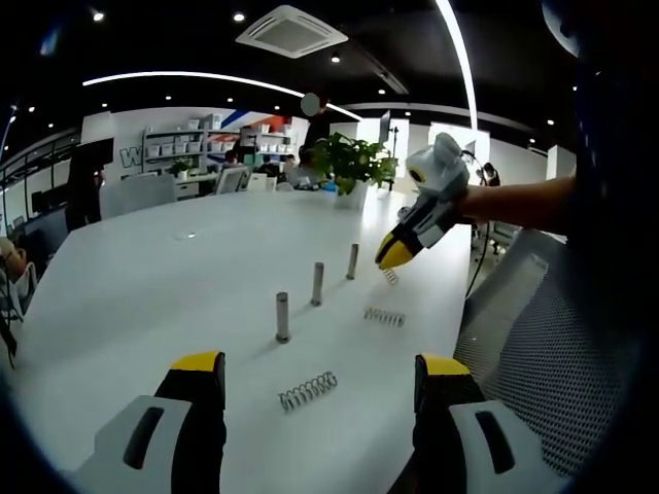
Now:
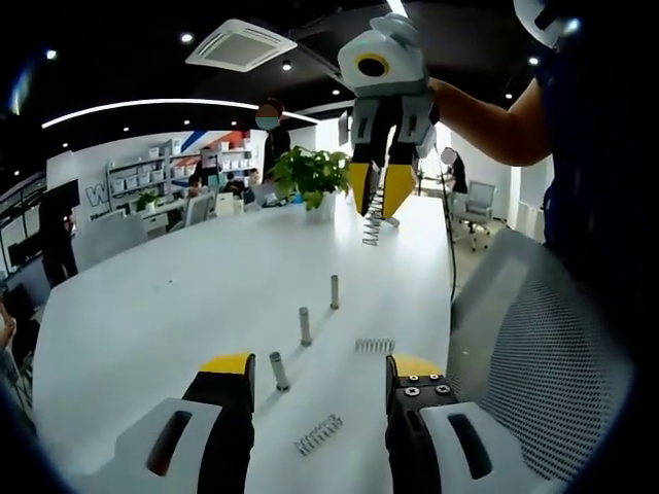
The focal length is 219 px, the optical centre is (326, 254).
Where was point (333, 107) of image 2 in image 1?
[377, 106]
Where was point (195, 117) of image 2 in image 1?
[238, 96]
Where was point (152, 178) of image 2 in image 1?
[189, 149]
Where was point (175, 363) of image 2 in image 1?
[180, 301]
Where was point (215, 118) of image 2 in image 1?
[259, 100]
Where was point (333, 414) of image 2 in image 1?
[329, 371]
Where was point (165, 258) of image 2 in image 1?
[191, 217]
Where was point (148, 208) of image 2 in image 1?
[180, 176]
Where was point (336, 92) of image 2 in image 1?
[382, 91]
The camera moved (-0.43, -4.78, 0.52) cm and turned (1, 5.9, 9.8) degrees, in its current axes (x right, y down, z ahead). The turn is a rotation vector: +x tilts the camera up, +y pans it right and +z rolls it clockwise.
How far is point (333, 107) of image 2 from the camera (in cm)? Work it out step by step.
In image 1: (377, 106)
Lens distortion: too large to triangulate
Estimated depth ≈ 499.0 cm
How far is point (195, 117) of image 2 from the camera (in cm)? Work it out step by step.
In image 1: (238, 96)
Lens distortion: too large to triangulate
Estimated depth ≈ 401.5 cm
